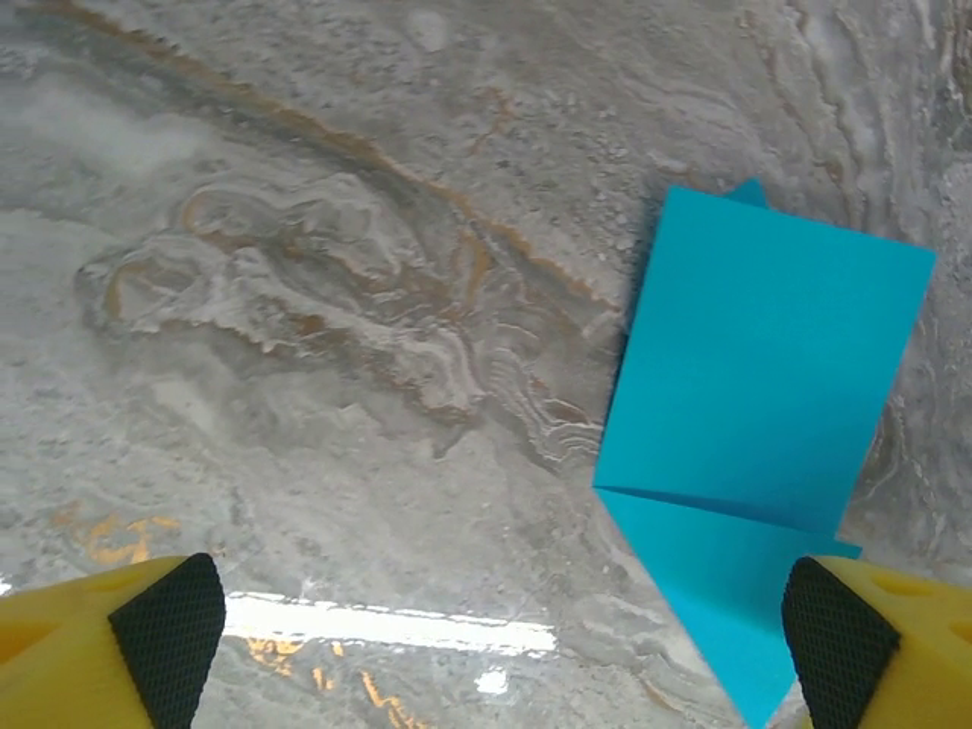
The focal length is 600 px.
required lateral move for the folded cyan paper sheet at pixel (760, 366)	right
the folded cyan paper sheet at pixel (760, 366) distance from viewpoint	7.4 inches
